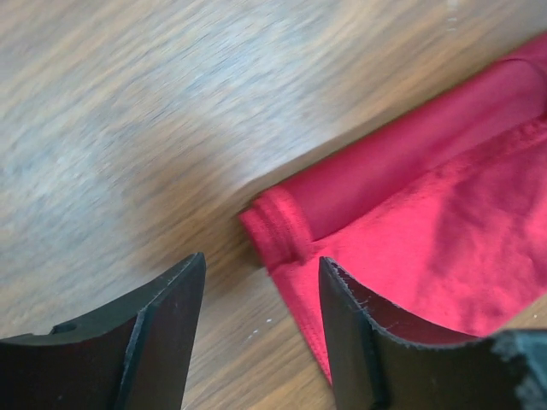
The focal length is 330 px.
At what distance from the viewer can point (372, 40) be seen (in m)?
0.18

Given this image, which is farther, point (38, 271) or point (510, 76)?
point (510, 76)

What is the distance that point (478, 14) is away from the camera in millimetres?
193

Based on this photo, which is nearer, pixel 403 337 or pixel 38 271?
pixel 403 337

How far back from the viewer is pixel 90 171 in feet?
0.50

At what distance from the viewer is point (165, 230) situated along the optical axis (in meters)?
0.17

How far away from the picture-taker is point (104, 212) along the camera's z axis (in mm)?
157

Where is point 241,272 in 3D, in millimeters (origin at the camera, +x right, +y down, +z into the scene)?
(-21, 35, 184)

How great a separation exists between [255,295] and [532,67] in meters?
0.21

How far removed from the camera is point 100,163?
153mm

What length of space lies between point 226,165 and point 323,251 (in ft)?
0.24

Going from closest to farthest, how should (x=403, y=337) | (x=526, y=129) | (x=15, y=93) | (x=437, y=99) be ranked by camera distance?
(x=403, y=337)
(x=15, y=93)
(x=437, y=99)
(x=526, y=129)

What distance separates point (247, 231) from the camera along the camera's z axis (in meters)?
0.17

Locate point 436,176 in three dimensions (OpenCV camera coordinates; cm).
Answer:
(9.5, -1.9, 20.0)

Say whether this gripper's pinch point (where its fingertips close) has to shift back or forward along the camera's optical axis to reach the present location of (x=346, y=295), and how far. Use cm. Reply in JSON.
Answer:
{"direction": "back", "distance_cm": 5.1}

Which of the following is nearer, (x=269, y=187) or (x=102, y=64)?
(x=102, y=64)

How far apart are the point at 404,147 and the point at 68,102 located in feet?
0.54

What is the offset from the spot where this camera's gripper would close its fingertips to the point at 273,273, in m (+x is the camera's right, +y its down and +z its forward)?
(0.005, 0.012, 0.035)

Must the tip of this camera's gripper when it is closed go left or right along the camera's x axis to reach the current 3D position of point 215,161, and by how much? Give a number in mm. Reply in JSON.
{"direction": "left", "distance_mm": 24}

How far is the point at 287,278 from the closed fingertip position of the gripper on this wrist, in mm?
46

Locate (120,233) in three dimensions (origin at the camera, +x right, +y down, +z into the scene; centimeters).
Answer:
(-7.7, 1.3, 16.1)

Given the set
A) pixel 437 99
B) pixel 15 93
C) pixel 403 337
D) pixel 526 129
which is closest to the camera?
pixel 403 337

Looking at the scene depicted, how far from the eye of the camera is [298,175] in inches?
6.92

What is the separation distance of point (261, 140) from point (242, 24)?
5.5cm

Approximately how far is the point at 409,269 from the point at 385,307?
0.14 metres

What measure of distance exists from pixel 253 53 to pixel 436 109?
0.348ft

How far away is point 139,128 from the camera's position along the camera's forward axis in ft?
0.51
